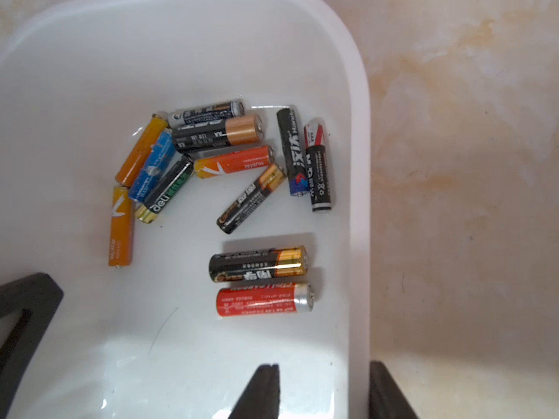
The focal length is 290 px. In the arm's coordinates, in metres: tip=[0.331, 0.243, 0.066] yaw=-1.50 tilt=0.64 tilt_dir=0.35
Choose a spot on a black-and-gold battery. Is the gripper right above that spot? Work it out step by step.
Black-and-gold battery: pixel (260, 264)
Where the gripper would land: (338, 346)
Gap right in the picture ≈ -0.037 m
Gap up in the picture ≈ 0.038 m
Picture right, in the arm's axes = (cos(yaw), sin(yaw)) = (cos(-1.50), sin(-1.50)) = (0.071, -0.997)
Picture up, in the arm's axes = (-sin(yaw), cos(yaw)) = (0.997, 0.071)
Move = gap right · picture right + gap up · picture up = -0.037 · (0.071, -0.997) + 0.038 · (0.997, 0.071) = (0.035, 0.040) m
Goal = tip + move = (0.331, 0.243) + (0.035, 0.040) = (0.366, 0.283) m
Length of the move = √(0.035² + 0.040²) = 0.053 m
Lined up (within 0.02 m)? 0.053 ≥ 0.02, so no
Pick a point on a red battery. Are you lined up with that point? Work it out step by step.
Red battery: pixel (284, 296)
Where the gripper would land: (338, 346)
Gap right in the picture ≈ -0.024 m
Gap up in the picture ≈ 0.024 m
Picture right, in the arm's axes = (cos(yaw), sin(yaw)) = (cos(-1.50), sin(-1.50)) = (0.071, -0.997)
Picture up, in the arm's axes = (-sin(yaw), cos(yaw)) = (0.997, 0.071)
Move = gap right · picture right + gap up · picture up = -0.024 · (0.071, -0.997) + 0.024 · (0.997, 0.071) = (0.022, 0.026) m
Goal = tip + move = (0.331, 0.243) + (0.022, 0.026) = (0.353, 0.269) m
Length of the move = √(0.022² + 0.026²) = 0.034 m
Lined up (within 0.02 m)? 0.034 ≥ 0.02, so no
